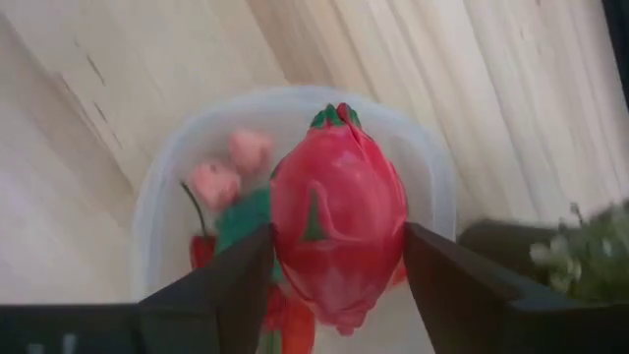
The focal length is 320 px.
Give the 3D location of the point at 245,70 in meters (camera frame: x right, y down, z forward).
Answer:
(-0.040, -0.065, 0.191)

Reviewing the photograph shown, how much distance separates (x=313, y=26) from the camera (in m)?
0.200

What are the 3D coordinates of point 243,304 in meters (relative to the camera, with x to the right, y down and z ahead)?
(-0.016, 0.028, 0.073)

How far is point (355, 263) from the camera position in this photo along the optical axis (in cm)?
9.7

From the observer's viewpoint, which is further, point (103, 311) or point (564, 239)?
point (564, 239)

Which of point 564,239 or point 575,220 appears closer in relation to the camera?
point 564,239

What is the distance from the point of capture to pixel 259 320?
3.49 inches

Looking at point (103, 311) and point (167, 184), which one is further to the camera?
point (167, 184)

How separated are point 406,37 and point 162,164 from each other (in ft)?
0.587

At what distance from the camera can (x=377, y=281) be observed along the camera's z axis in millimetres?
101

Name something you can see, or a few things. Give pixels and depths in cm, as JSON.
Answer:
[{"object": "container", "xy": [168, 197], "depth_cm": 18.7}]

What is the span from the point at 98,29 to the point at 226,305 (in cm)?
17.4

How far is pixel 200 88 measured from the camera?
0.606 ft

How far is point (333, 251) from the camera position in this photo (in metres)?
0.096

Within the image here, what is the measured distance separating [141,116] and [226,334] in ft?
0.503

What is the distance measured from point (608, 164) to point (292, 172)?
35.1 centimetres

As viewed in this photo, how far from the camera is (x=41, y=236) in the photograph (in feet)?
0.560

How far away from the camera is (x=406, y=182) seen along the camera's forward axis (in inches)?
9.28
